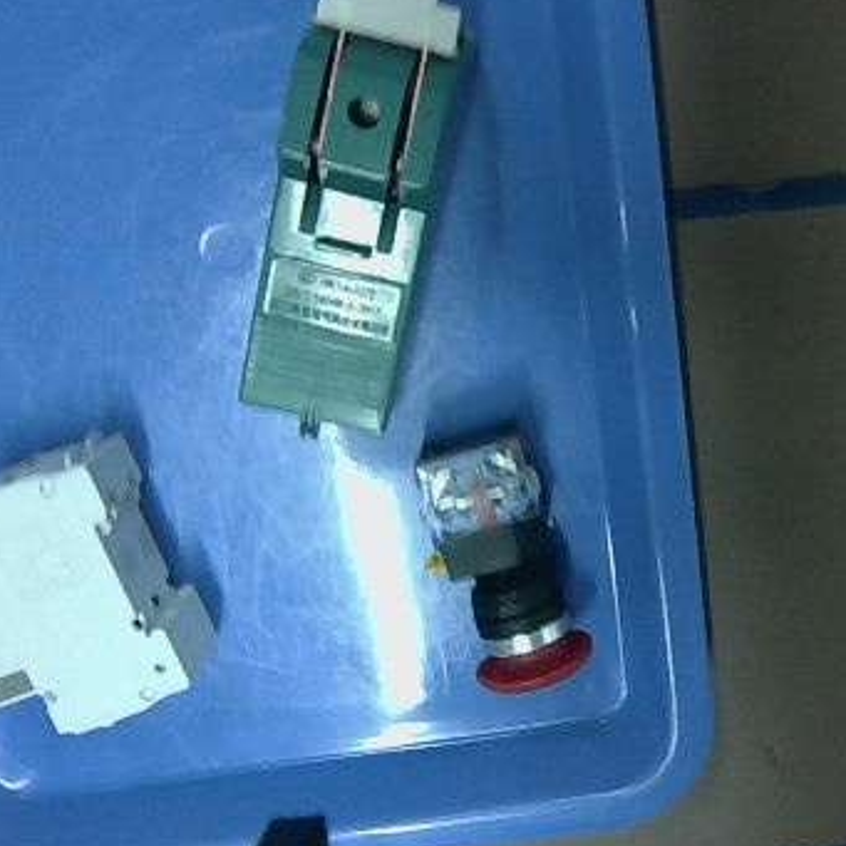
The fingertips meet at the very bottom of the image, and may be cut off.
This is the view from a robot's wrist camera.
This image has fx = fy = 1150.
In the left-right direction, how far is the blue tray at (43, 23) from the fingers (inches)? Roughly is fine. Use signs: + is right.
-6
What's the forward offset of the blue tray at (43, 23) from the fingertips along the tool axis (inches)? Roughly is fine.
7
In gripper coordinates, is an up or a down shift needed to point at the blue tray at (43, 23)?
up
